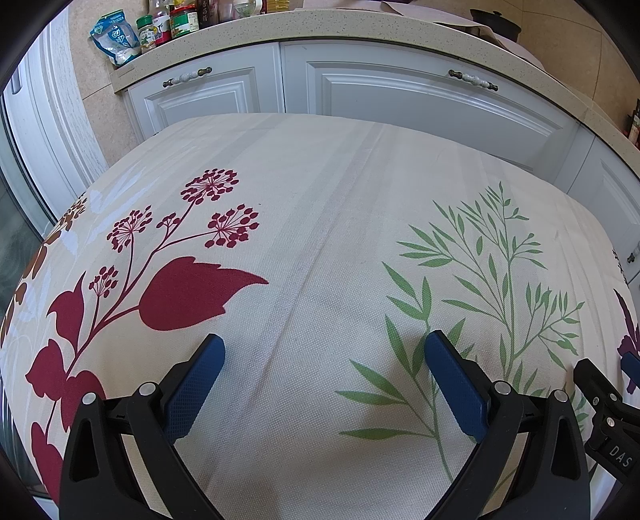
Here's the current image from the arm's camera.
Q: What's the z-distance of point 467,438 from the camera in meters? Reply in plain English.
A: Point 467,438 sits 0.078 m from the camera.
Q: Is it point 517,376 or point 485,213 that's farther from the camera? Reply in plain English.
A: Out of point 517,376 and point 485,213, the one further from the camera is point 485,213.
Q: What depth would a depth sensor at the camera report for point 474,303 in meters? Reply in plain English.
A: Relative to the camera, point 474,303 sits at a depth of 0.120 m.
